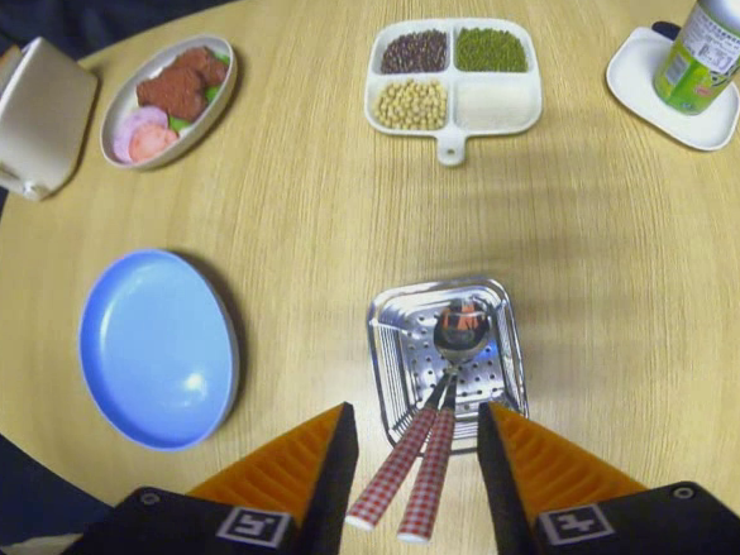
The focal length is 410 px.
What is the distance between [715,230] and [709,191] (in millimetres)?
42

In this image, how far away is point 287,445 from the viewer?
4.60 inches

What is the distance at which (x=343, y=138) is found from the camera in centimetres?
35.4

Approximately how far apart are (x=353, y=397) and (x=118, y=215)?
0.347 meters

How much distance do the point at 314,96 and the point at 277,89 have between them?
0.164ft

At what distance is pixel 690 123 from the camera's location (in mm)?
269

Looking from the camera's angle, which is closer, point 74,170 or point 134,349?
point 134,349

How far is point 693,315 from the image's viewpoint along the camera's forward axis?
0.250m

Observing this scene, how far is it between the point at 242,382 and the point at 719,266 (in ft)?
1.360

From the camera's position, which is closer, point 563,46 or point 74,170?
point 563,46

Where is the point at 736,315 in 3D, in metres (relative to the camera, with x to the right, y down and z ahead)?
(0.294, 0.044, 0.238)

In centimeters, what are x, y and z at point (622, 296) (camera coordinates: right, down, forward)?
(18.7, 2.0, 26.9)

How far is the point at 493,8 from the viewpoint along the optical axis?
346 mm

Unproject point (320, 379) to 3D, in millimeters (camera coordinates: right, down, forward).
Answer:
(-40, 93, 317)

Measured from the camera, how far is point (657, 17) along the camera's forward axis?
297mm

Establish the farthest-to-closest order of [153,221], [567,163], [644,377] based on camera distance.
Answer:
[153,221]
[567,163]
[644,377]

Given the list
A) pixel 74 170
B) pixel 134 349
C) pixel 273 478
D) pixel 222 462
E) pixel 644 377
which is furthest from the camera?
pixel 74 170

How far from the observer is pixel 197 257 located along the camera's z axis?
368 mm

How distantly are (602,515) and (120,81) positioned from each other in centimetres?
70.7

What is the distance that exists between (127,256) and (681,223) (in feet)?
1.628

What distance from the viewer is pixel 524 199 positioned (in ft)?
0.992

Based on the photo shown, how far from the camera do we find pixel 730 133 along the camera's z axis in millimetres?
248

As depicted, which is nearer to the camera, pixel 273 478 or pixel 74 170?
pixel 273 478
